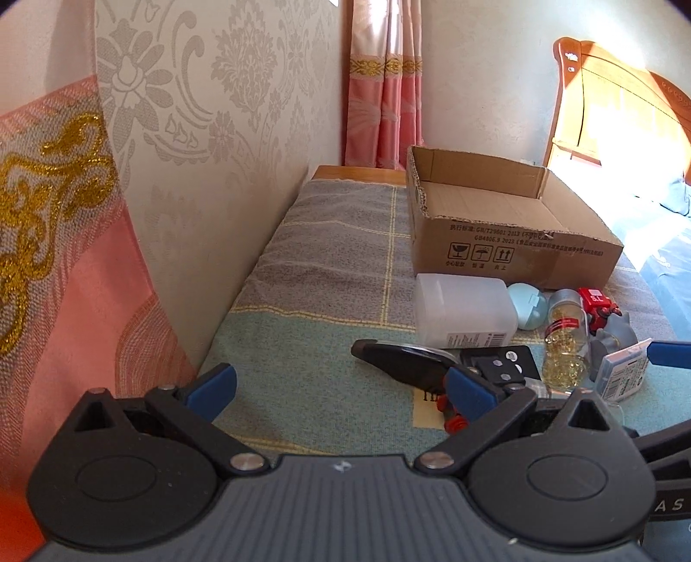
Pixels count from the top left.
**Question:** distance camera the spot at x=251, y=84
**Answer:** Roughly 274 mm.

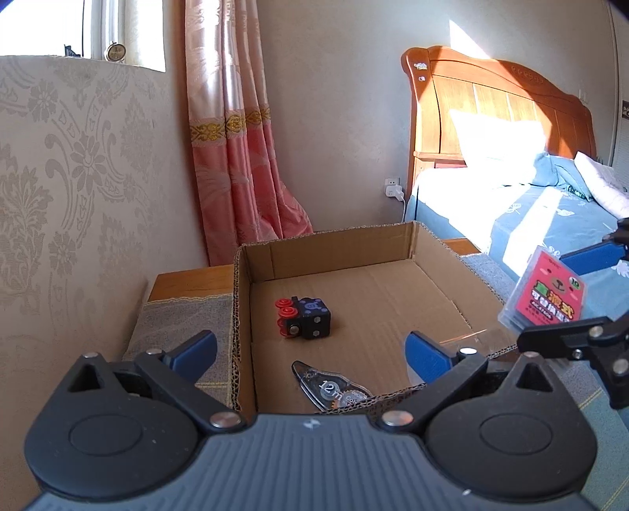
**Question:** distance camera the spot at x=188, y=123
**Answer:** Roughly 743 mm.

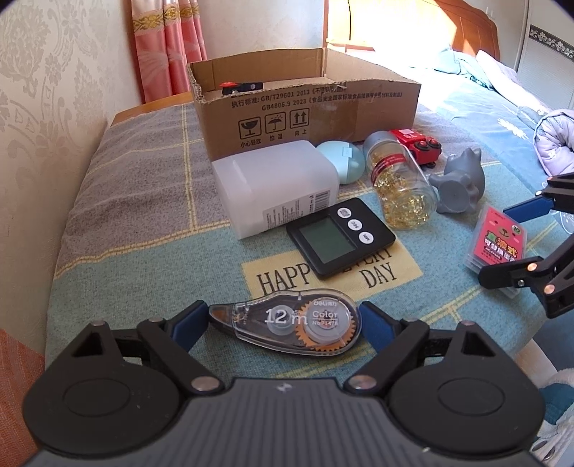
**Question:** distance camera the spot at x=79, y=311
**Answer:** Roughly 152 mm.

